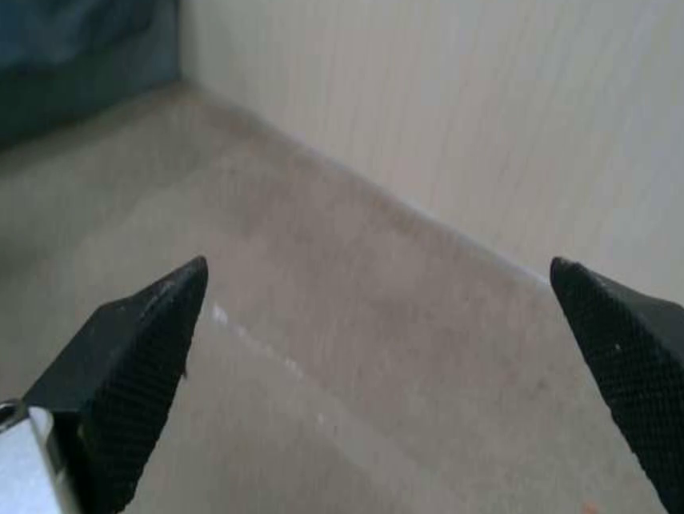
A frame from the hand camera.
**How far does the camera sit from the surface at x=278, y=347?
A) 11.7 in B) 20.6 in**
B)

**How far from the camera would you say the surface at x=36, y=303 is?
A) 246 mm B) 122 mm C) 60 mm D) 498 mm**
D)

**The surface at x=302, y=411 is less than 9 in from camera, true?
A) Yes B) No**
B)

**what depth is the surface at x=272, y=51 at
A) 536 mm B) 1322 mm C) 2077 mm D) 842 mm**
D)

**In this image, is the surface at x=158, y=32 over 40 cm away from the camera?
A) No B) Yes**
B)

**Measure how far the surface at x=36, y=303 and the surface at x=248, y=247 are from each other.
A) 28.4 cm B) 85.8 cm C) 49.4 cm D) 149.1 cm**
A)

